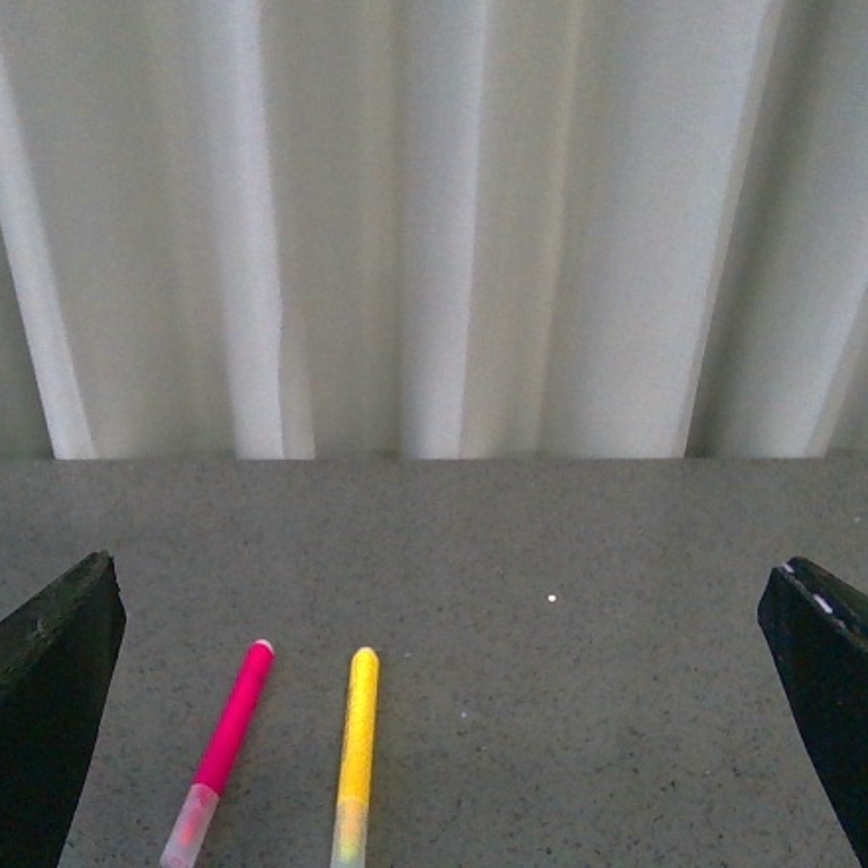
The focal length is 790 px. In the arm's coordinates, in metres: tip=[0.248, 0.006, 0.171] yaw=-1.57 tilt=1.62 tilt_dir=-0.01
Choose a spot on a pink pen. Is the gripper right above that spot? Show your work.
Pink pen: pixel (219, 758)
Spot straight below the gripper: below the image
Offset right in the image ≈ -0.087 m
Offset up in the image ≈ 0.187 m
Image right, in the arm's axes = (cos(yaw), sin(yaw)) = (cos(-1.57), sin(-1.57)) = (0.001, -1.000)
Image up, in the arm's axes = (-sin(yaw), cos(yaw)) = (1.000, 0.001)
Move = offset right × image right + offset up × image up = -0.087 × (0.001, -1.000) + 0.187 × (1.000, 0.001) = (0.187, 0.087) m
New position = tip + move = (0.248, 0.006) + (0.187, 0.087) = (0.435, 0.093) m
Length of the move = √(0.187² + 0.087²) = 0.206 m
Lined up (within 0.02 m)? 0.206 ≥ 0.02, so no
